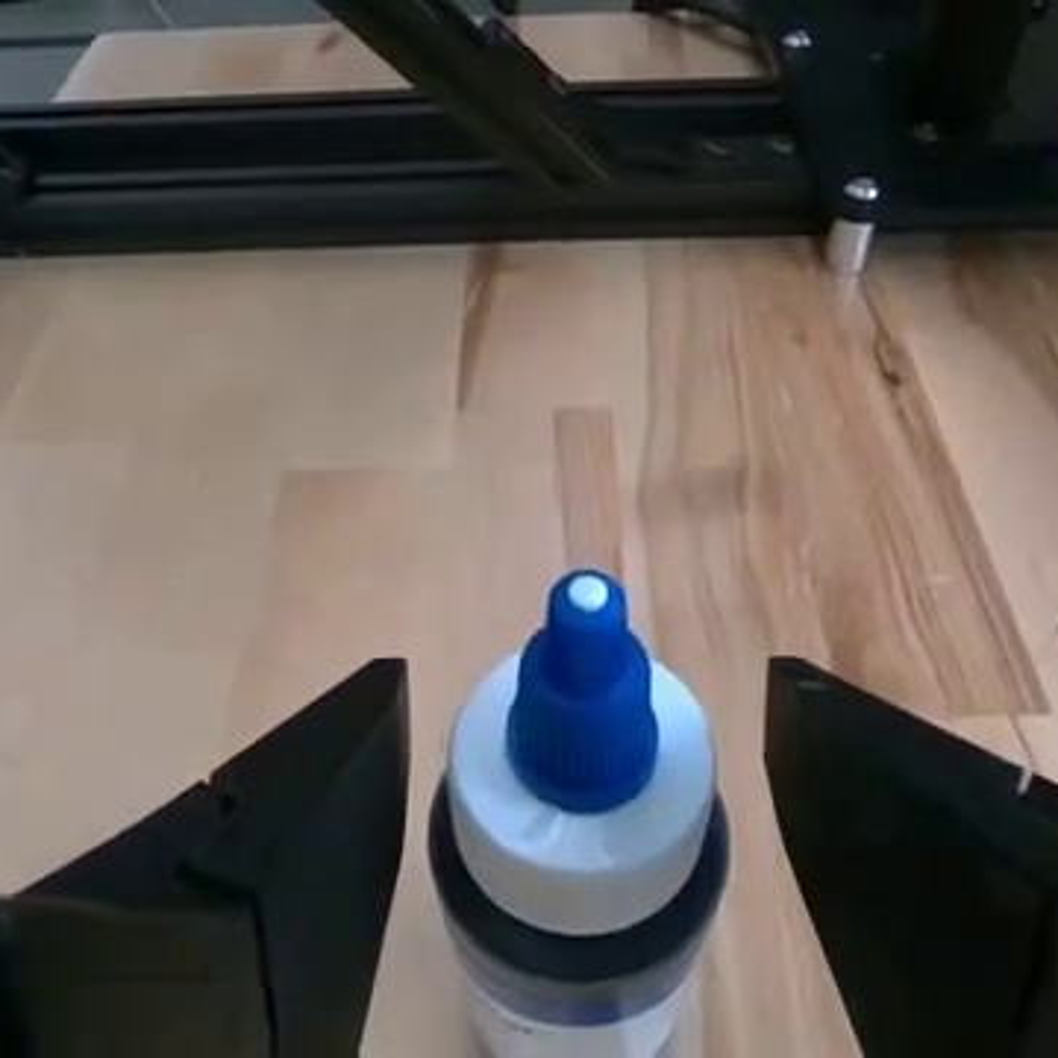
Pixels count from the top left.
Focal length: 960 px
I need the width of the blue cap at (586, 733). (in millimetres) 11mm
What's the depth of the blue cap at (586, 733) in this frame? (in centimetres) Close to 8.4cm.
